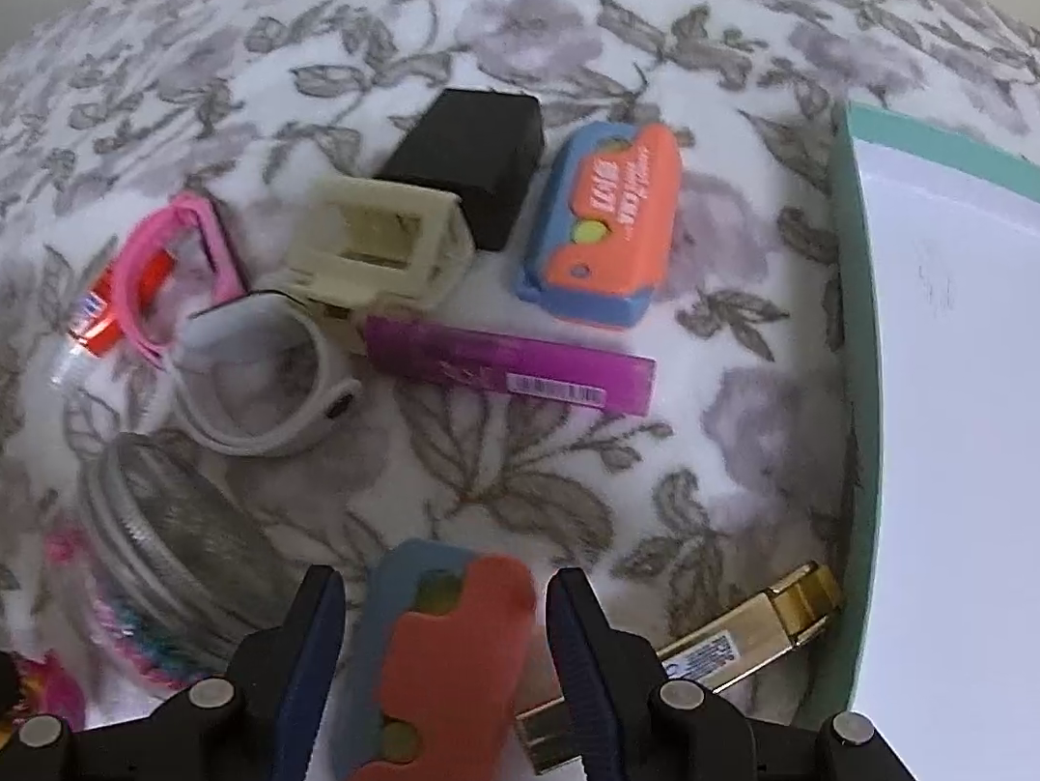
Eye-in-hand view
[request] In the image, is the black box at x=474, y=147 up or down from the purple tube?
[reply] Up.
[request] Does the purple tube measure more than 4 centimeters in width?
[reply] No.
